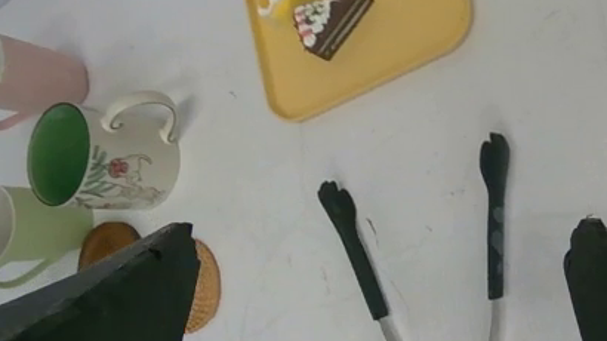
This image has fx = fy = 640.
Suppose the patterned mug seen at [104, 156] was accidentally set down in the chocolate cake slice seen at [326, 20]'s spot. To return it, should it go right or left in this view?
left
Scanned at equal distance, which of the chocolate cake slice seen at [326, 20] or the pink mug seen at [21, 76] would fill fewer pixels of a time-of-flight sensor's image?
the chocolate cake slice
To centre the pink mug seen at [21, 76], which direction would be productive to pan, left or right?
left
